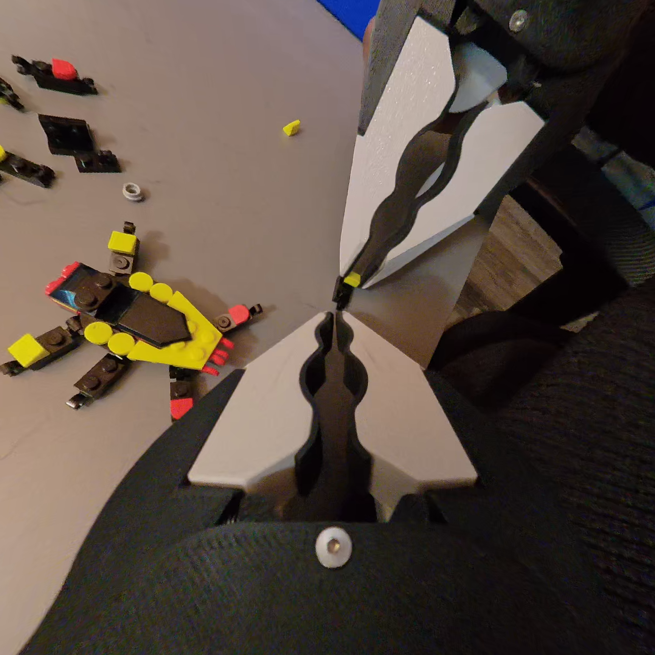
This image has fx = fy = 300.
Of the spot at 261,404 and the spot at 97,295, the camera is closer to the spot at 261,404.
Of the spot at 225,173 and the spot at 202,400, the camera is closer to the spot at 202,400.
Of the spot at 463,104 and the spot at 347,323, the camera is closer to the spot at 347,323.
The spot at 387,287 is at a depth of 19.5 cm.
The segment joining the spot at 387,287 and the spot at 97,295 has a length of 14.7 cm.
